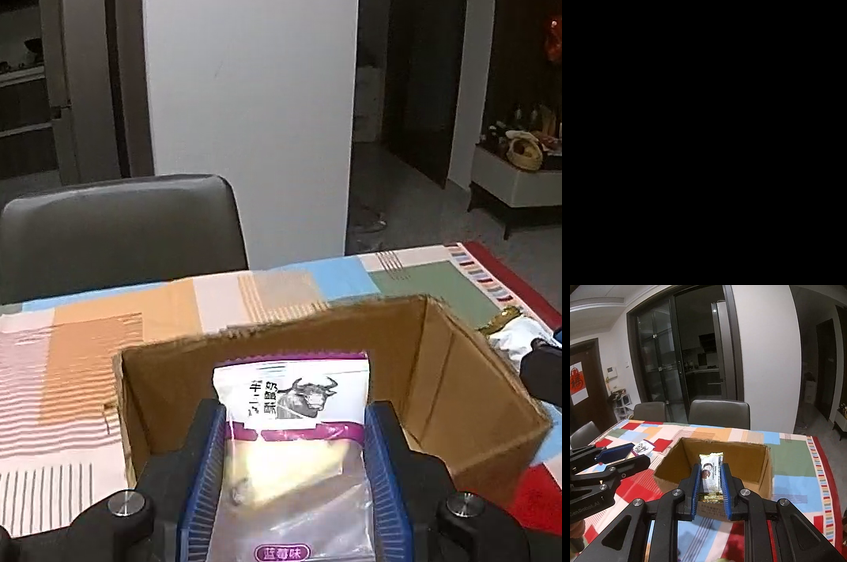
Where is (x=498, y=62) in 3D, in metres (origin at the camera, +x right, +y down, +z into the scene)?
(1.119, -1.140, 2.162)

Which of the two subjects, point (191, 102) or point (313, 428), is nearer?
point (313, 428)

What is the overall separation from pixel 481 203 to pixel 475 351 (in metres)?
2.471

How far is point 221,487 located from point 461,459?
287 millimetres

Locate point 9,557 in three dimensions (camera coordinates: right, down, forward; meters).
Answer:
(-0.045, 0.045, 0.062)

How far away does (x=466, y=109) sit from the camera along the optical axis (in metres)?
2.476

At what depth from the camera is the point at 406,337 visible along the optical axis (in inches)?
14.26

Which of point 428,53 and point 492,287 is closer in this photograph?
point 492,287

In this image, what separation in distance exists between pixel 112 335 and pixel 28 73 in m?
2.914

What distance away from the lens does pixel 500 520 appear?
6.9 centimetres

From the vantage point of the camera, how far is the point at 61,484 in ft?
1.203

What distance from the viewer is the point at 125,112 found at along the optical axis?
3.963ft

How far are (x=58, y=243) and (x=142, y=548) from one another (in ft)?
2.173

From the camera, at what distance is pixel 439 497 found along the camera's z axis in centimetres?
7.9

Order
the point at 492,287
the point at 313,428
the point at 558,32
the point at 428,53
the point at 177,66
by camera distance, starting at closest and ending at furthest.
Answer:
the point at 313,428 → the point at 492,287 → the point at 177,66 → the point at 558,32 → the point at 428,53

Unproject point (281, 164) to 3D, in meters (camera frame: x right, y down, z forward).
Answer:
(-0.001, -0.342, 1.404)

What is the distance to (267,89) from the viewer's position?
4.170 ft

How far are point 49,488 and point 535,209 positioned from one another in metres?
2.664

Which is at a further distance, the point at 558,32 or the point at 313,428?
the point at 558,32

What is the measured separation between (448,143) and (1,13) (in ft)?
10.508

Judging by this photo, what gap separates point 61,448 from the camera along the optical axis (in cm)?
40.1

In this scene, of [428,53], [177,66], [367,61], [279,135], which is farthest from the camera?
[367,61]

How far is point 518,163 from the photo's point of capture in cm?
208.7
